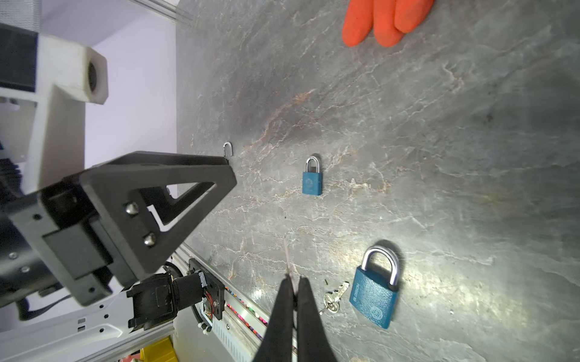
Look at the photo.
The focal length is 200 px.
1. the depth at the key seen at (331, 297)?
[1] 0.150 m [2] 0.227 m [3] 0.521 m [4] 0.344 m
[2] 0.227 m
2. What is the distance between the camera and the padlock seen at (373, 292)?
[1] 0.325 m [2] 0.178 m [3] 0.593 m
[2] 0.178 m
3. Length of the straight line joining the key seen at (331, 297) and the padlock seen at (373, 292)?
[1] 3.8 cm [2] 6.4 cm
[2] 6.4 cm
